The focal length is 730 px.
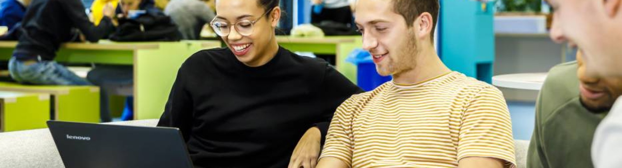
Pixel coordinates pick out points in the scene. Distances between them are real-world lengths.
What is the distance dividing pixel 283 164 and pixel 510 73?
6245 mm

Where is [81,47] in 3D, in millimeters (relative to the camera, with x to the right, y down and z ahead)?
(-1465, -237, 4688)

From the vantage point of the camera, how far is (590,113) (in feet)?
3.36

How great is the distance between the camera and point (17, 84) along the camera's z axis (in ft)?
15.8

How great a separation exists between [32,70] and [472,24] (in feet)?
9.75

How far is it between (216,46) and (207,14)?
2.31ft

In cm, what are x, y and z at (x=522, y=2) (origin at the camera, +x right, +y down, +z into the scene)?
(235, -90, 811)

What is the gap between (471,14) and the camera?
511cm

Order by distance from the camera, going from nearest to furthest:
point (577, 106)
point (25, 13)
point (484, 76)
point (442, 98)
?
point (577, 106) → point (442, 98) → point (25, 13) → point (484, 76)

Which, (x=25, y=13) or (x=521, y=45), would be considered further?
(x=521, y=45)

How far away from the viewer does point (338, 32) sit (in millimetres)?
5242

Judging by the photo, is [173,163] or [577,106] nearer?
[577,106]

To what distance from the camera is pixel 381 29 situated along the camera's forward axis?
57.5 inches

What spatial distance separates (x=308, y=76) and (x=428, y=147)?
0.52 m

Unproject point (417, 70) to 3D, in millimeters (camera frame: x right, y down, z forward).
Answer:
(215, -28, 1477)

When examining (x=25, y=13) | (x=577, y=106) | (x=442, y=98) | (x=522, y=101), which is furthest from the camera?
(x=522, y=101)

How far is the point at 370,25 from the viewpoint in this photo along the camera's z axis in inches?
57.6

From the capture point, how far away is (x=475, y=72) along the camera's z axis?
5.50 m

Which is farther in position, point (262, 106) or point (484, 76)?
point (484, 76)

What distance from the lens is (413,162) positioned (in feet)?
4.62

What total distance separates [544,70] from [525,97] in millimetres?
337

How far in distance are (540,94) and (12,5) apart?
184 inches

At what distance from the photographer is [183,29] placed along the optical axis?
227 inches
